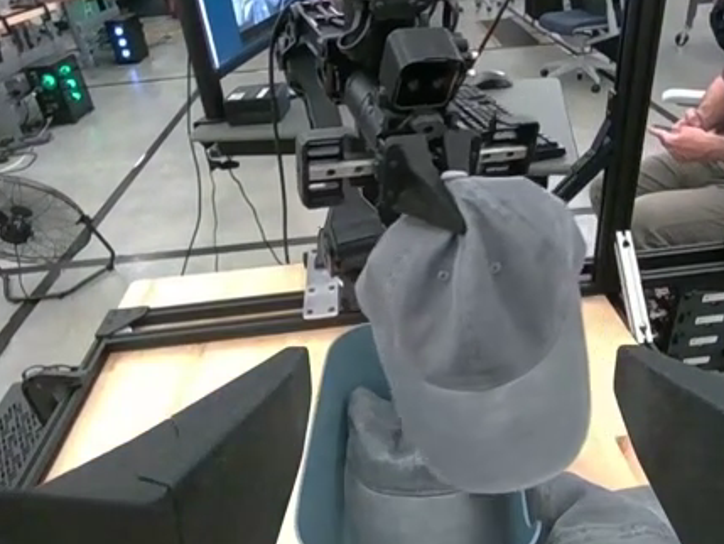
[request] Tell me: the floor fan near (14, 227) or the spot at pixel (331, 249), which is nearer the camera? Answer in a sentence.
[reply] The spot at pixel (331, 249) is nearer the lens.
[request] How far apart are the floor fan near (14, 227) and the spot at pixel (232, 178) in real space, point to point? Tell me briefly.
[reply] 128.8 centimetres
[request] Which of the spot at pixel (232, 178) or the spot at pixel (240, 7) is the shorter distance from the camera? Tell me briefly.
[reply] The spot at pixel (240, 7).
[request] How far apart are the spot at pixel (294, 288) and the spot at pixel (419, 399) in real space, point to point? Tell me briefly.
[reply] Around 54.0 centimetres, point to point.
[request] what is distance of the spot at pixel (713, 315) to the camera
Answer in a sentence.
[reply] Its depth is about 80.7 centimetres.
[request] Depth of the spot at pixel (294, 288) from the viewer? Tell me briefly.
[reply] Somewhere near 88.5 centimetres.
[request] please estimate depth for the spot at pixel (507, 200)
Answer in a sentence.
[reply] It's roughly 33.0 centimetres from the lens.
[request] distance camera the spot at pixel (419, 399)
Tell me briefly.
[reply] About 36.7 centimetres from the camera.
